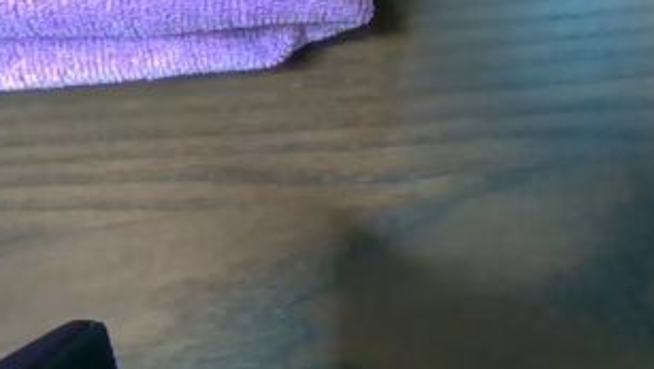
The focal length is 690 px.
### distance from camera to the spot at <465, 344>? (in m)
Somewhere near 0.175 meters.

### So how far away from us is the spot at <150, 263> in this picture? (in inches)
Approximately 8.1 inches.

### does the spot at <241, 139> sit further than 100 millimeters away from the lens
Yep.

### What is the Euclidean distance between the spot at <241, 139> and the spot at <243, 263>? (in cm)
approx 3.7 centimeters

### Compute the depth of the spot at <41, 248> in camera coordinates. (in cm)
Roughly 21.7 centimeters.

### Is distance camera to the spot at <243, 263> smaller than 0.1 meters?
Nope.

